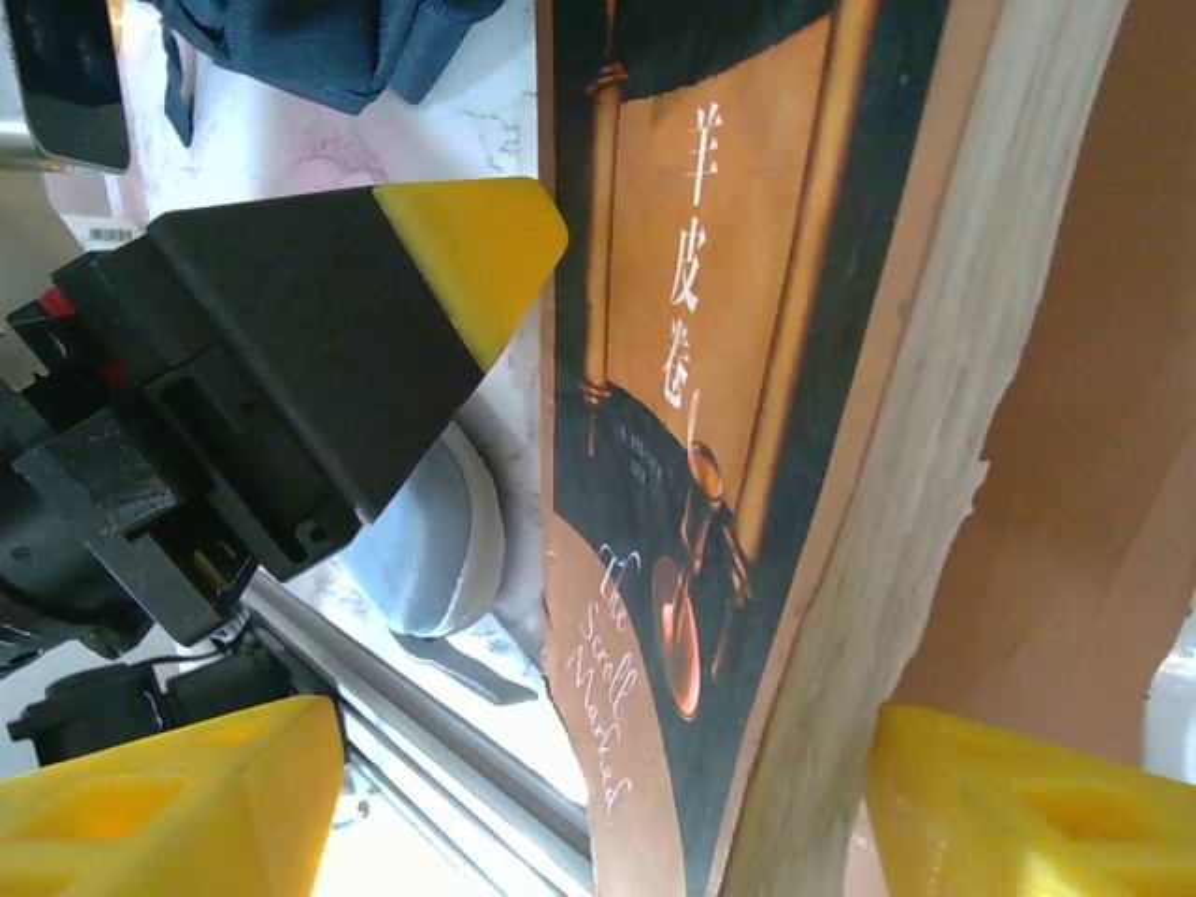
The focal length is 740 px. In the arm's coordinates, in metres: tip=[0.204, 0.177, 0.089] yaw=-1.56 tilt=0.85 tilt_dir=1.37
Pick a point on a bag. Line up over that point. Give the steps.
Bag: pixel (333, 55)
Where the gripper would land: (686, 690)
Error right in the picture ≈ -0.146 m
Error up in the picture ≈ 0.110 m
Picture right, in the arm's axes = (cos(yaw), sin(yaw)) = (cos(-1.56), sin(-1.56)) = (0.011, -1.000)
Picture up, in the arm's axes = (-sin(yaw), cos(yaw)) = (1.000, 0.011)
Move = error right × picture right + error up × picture up = -0.146 × (0.011, -1.000) + 0.110 × (1.000, 0.011) = (0.108, 0.147) m
Target = tip + move = (0.204, 0.177) + (0.108, 0.147) = (0.312, 0.324) m
Length of the move = √(0.108² + 0.147²) = 0.182 m
Lined up before the move (within 0.02 m)? 0.182 ≥ 0.02, so no
